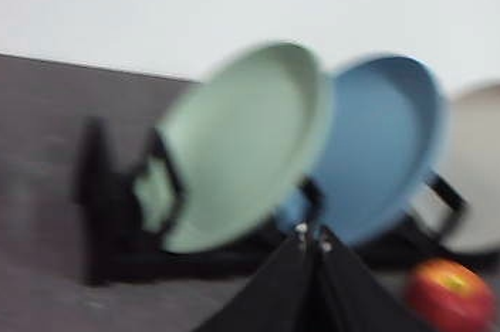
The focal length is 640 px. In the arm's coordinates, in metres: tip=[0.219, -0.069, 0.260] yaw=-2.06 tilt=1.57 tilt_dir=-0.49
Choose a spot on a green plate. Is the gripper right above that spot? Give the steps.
Green plate: pixel (245, 142)
Going straight down, the gripper lands: below the image
Error right in the image ≈ -0.013 m
Error up in the image ≈ 0.387 m
Image right, in the arm's axes = (cos(yaw), sin(yaw)) = (cos(-2.06), sin(-2.06)) = (-0.470, -0.883)
Image up, in the arm's axes = (-sin(yaw), cos(yaw)) = (0.883, -0.470)
Move = error right × image right + error up × image up = -0.013 × (-0.470, -0.883) + 0.387 × (0.883, -0.470) = (0.348, -0.170) m
Goal = tip + move = (0.219, -0.069) + (0.348, -0.170) = (0.567, -0.239) m
Length of the move = √(0.348² + (-0.170)²) = 0.387 m
Lined up (within 0.02 m)? 0.387 ≥ 0.02, so no
